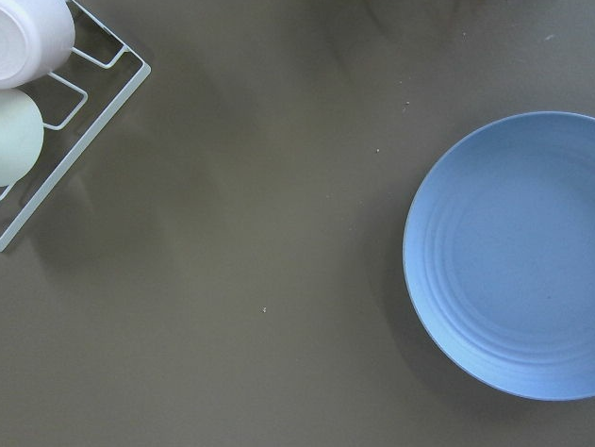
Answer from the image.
- How far into the scene is the light-blue plate at column 514, row 251, counting from the camera?
- 14.5 inches
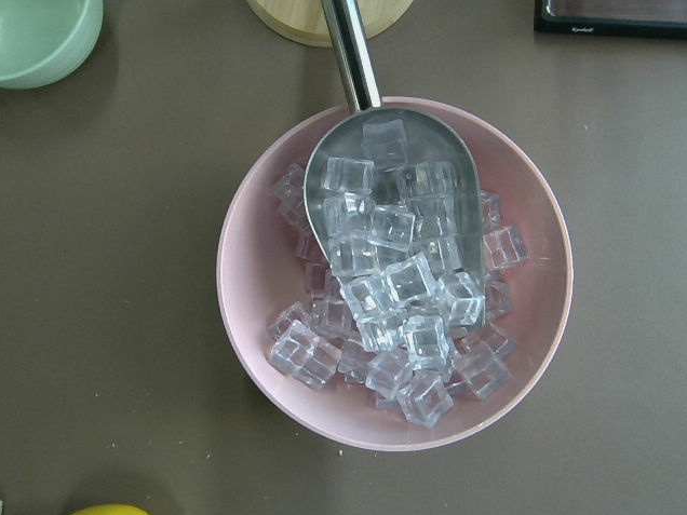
- How far into the scene is the point at column 336, row 87, counting from the camera?
- 15.5 inches
